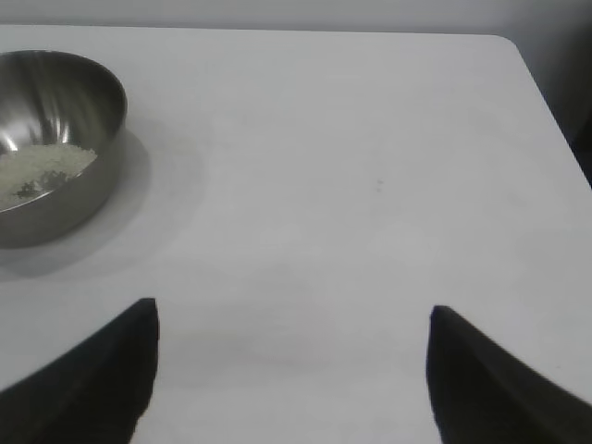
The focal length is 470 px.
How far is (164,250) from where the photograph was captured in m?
0.429

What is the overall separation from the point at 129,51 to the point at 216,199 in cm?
31.4

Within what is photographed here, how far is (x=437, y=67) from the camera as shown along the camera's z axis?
638mm

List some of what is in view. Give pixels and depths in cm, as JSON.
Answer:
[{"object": "rice container", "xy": [88, 148], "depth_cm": 49.0}]

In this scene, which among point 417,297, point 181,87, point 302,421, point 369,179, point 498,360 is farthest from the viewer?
point 181,87

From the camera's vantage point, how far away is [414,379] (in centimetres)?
35.3

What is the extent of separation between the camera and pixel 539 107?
1.899ft

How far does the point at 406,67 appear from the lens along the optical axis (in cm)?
63.5

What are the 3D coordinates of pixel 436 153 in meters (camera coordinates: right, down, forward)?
(0.150, -0.064, 0.522)

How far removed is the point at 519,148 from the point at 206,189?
0.343m

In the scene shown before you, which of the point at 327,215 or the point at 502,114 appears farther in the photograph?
the point at 502,114

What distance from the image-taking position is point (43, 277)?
0.408 m

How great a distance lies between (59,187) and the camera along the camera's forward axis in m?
0.358

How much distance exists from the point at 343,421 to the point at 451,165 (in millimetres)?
295

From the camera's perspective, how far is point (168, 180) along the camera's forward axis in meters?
0.489

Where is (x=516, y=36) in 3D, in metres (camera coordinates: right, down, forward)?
(0.324, -0.261, 0.713)

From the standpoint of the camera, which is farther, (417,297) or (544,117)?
(544,117)

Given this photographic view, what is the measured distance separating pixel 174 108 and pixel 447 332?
51.9 cm
